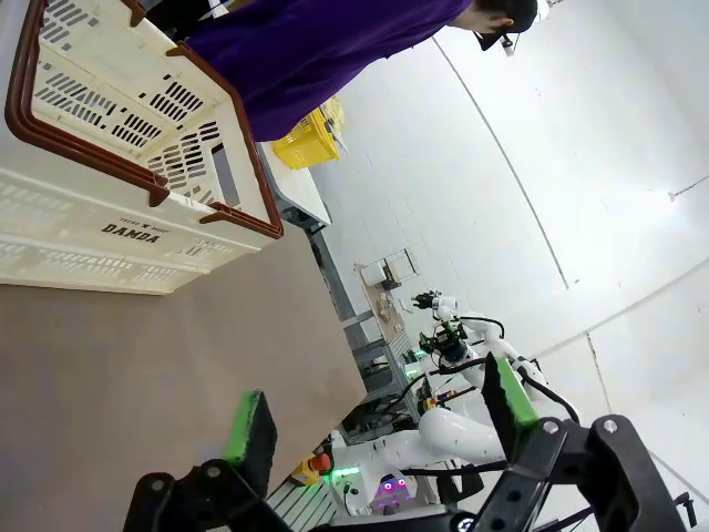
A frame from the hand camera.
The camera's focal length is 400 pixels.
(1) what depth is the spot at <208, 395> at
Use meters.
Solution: About 0.54m.
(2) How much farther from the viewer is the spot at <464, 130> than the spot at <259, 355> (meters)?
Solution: About 3.62m.
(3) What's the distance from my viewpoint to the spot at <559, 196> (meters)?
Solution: About 4.07m.
